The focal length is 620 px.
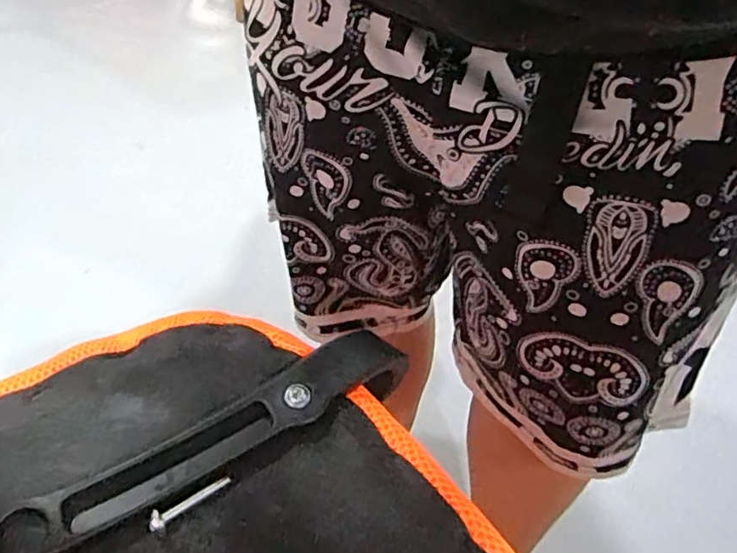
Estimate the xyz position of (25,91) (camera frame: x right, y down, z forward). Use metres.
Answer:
(-0.995, -0.541, 1.716)

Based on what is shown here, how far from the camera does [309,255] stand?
497 millimetres

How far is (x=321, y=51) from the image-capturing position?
0.362 metres

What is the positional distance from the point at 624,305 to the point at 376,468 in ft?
0.581

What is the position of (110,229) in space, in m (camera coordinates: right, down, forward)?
(-0.761, -0.145, 1.792)

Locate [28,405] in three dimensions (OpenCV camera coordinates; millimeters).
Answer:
(-174, 64, 321)

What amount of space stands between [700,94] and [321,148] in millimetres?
225

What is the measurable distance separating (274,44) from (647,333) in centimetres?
29.4

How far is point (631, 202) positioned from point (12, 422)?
1.119ft

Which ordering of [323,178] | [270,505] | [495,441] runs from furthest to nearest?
[495,441], [323,178], [270,505]

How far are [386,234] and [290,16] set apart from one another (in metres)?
0.178

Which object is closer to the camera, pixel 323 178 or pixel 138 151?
pixel 323 178

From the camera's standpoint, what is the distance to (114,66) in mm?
1827

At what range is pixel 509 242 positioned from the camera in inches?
15.26

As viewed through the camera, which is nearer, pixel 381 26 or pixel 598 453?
pixel 381 26

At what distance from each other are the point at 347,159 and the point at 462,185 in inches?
3.27

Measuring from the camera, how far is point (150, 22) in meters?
1.865

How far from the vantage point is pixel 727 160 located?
0.319 metres

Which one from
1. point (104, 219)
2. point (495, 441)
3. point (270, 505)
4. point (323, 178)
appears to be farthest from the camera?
point (104, 219)

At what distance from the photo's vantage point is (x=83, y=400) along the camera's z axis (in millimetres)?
324

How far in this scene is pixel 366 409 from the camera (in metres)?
0.340

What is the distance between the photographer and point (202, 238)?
189.8cm

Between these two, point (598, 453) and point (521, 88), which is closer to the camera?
point (521, 88)
